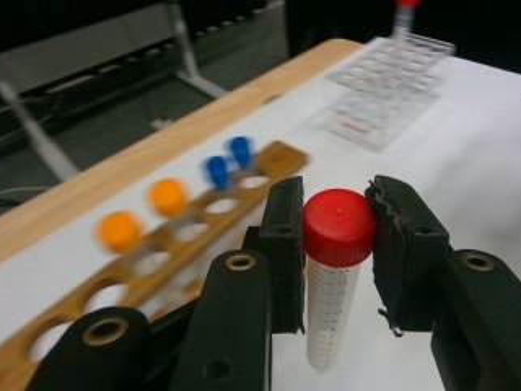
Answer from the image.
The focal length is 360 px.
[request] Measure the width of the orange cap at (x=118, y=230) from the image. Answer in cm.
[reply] 2.2 cm
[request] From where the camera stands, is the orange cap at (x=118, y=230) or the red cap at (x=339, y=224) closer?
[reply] the red cap
